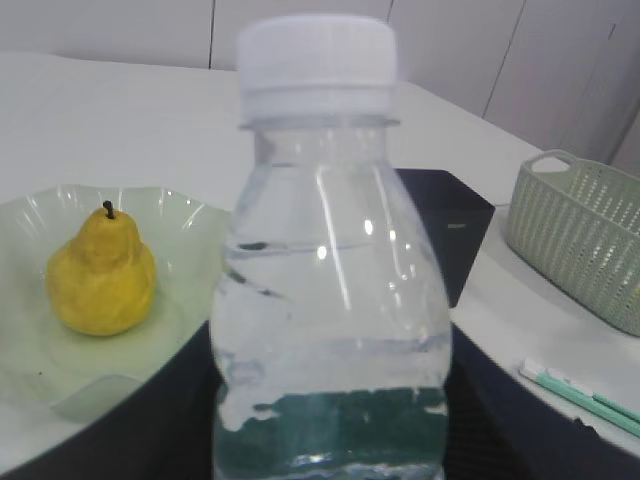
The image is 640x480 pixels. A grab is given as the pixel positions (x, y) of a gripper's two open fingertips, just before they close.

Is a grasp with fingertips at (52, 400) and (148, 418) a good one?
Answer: Yes

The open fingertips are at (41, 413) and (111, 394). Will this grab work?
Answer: No

